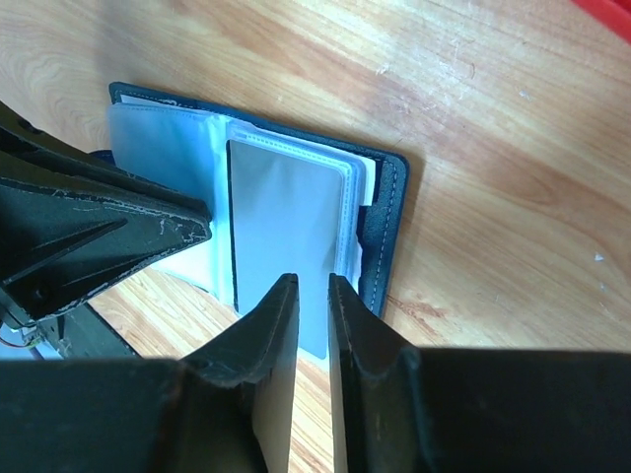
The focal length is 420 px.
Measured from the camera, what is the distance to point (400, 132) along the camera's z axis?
5.37 inches

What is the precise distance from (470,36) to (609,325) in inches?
3.61

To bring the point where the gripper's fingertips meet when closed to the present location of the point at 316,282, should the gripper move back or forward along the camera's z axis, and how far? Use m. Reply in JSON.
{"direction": "forward", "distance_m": 0.021}

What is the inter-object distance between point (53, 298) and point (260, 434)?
0.151 meters

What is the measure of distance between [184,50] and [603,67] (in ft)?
0.493

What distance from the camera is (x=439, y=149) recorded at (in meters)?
0.132

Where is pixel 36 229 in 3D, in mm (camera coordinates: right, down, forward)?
(-106, -3, 159)

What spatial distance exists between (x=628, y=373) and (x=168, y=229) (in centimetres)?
17.0

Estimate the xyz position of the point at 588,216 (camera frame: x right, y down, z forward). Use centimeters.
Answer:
(7.4, -0.6, 11.5)

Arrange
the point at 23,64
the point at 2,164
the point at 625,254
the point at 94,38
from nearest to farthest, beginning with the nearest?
the point at 625,254 → the point at 2,164 → the point at 94,38 → the point at 23,64

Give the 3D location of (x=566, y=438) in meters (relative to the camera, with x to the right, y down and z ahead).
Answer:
(0.018, 0.014, 0.030)

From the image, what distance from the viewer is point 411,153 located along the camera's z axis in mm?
137

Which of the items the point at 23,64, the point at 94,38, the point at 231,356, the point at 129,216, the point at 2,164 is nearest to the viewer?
the point at 231,356

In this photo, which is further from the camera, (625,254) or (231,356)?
(625,254)

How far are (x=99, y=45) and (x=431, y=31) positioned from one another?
0.171 m

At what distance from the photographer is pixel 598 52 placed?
0.329 feet

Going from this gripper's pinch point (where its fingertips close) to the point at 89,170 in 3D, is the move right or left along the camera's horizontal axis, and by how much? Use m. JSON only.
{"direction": "left", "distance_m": 0.086}

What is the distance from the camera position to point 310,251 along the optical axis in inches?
6.55

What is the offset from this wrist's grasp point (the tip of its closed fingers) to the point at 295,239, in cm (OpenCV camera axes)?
(-0.1, -1.6, 2.0)

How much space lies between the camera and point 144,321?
0.984ft

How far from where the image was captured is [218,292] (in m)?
0.213

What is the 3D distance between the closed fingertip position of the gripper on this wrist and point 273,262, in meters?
0.033

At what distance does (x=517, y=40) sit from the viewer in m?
0.109

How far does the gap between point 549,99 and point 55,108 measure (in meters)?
0.269

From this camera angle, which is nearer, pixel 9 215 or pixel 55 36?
pixel 9 215

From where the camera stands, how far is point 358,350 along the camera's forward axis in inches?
3.15

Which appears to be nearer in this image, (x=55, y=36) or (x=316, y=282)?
(x=316, y=282)
